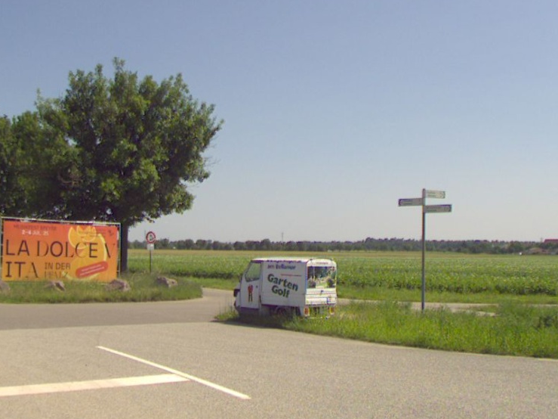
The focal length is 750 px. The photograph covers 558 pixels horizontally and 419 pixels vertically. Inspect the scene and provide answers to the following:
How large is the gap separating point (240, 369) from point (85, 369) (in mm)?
2038

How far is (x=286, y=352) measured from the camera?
1188 cm

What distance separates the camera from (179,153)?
3845 cm

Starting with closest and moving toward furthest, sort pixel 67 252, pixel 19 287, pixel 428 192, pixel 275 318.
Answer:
pixel 275 318 → pixel 428 192 → pixel 19 287 → pixel 67 252

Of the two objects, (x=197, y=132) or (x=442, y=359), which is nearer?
(x=442, y=359)

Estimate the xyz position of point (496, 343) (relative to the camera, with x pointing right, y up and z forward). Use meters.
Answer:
(3.62, -2.19, 13.27)

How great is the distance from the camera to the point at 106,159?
123 feet

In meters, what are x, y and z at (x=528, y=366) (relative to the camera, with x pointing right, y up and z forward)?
(3.51, -2.16, 11.24)

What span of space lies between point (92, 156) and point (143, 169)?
3206 millimetres

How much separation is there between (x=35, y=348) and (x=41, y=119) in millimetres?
30126

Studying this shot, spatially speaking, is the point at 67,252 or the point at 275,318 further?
the point at 67,252

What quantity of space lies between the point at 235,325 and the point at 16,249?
16.9 meters

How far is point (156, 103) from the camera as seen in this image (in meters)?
39.5

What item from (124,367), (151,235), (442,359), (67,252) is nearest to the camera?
(124,367)

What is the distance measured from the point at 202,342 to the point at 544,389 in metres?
5.84

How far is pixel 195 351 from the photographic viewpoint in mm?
11590

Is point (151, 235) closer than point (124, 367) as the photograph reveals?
No

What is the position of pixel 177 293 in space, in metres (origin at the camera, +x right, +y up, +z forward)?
(-4.23, -3.30, 30.65)

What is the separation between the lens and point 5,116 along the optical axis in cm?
5914

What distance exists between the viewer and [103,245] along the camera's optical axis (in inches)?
1273

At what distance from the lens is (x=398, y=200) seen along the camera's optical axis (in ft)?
71.1

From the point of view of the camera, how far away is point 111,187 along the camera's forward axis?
36454 millimetres

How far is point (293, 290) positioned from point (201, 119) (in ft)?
76.1
